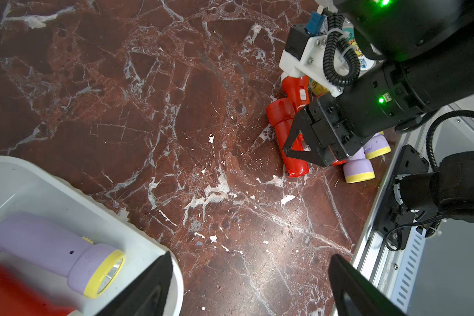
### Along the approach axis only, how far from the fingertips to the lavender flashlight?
Approximately 7.0 cm.

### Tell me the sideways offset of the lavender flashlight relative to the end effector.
Left by 20.4 cm.

